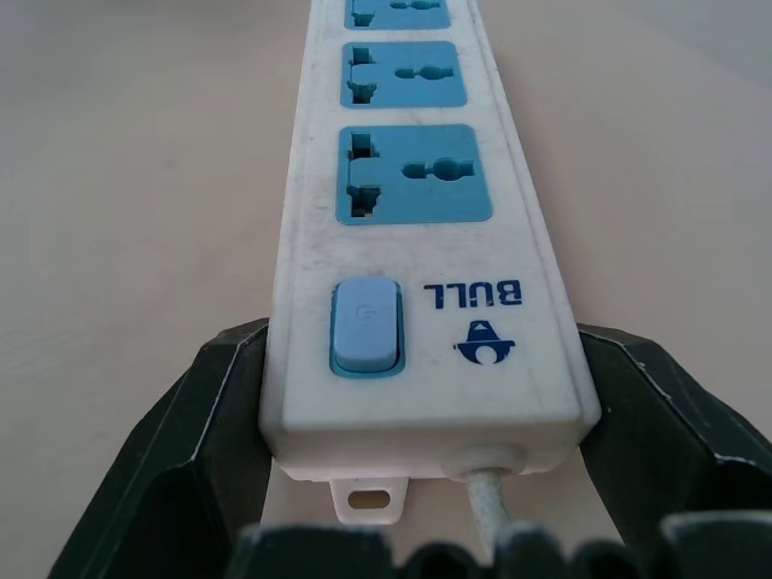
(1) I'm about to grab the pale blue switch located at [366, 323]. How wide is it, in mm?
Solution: 12 millimeters.
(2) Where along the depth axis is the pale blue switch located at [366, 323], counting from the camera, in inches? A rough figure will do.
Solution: 3 inches.
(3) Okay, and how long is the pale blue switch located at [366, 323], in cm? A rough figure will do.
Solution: 2 centimeters.
